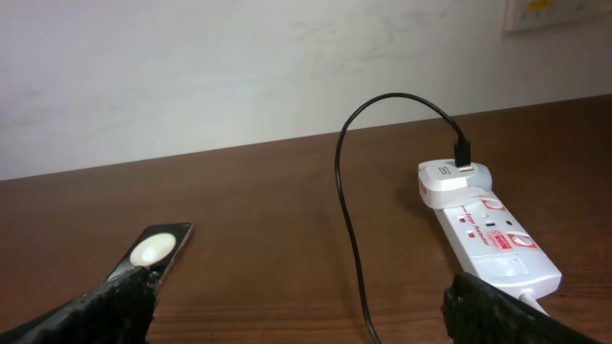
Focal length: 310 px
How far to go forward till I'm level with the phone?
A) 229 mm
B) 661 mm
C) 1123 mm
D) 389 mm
A
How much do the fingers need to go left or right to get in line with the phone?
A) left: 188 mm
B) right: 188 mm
A
